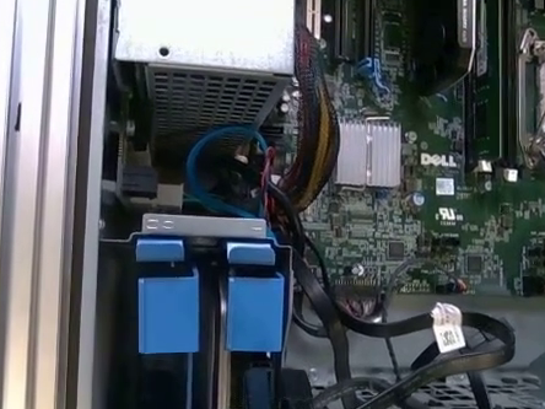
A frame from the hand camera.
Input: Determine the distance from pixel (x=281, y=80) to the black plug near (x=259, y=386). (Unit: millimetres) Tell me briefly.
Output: approx 110 mm
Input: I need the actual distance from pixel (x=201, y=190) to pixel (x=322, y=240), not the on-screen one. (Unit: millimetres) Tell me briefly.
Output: approx 111 mm
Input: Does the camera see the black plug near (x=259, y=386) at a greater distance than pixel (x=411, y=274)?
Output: no
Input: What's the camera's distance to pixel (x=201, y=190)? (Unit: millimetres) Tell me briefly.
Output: Around 236 mm.
